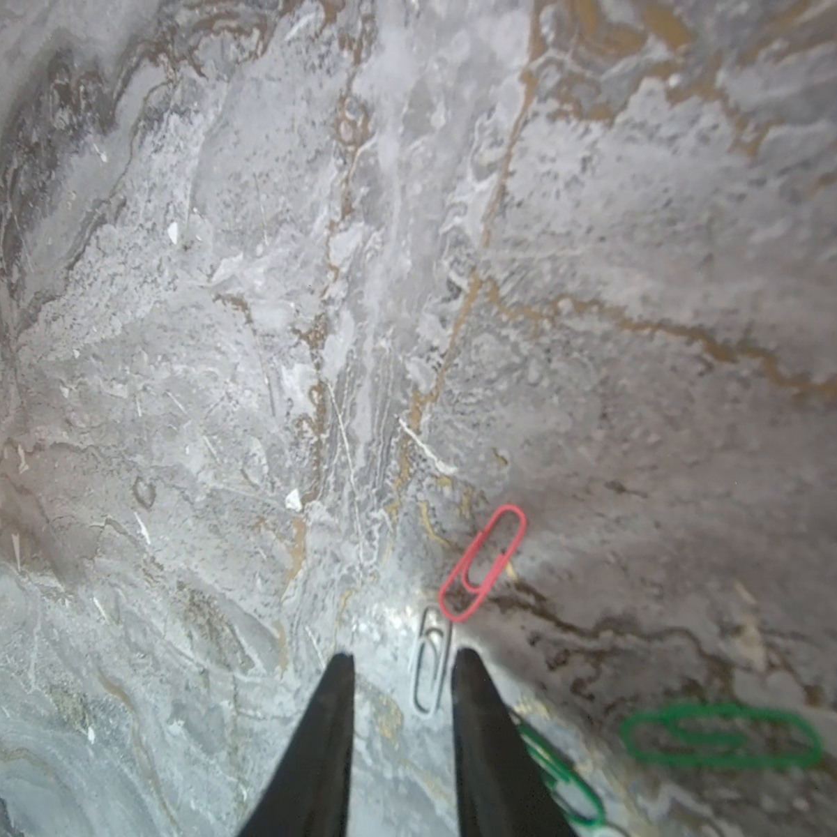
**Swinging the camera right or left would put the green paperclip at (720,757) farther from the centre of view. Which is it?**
left

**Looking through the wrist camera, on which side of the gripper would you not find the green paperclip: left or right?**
left

